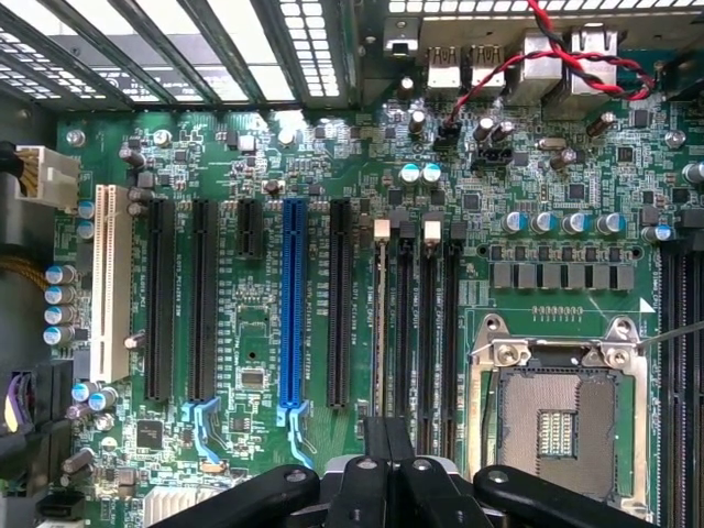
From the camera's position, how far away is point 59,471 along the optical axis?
0.193 m

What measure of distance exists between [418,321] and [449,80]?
0.103m

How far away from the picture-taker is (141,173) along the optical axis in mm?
198

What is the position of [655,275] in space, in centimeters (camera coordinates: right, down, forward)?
(13.3, 0.3, 18.7)

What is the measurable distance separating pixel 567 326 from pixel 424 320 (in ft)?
0.206

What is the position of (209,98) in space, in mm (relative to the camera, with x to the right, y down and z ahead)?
(-63, -76, 191)

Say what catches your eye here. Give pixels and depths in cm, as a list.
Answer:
- processor socket (556, 418): 18.8 cm
- ram (382, 320): 19.1 cm

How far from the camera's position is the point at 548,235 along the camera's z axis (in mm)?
190

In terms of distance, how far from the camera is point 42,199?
7.11 inches

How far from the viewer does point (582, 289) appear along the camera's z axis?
0.620ft

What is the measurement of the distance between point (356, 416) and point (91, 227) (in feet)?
0.480

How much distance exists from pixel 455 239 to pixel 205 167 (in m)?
0.118

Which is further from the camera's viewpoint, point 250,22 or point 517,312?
point 517,312

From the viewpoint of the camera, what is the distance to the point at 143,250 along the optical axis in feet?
0.655

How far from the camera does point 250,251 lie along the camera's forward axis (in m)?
0.189

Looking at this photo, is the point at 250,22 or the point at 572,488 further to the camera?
the point at 572,488

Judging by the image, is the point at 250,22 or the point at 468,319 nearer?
the point at 250,22

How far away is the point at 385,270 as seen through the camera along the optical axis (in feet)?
0.620
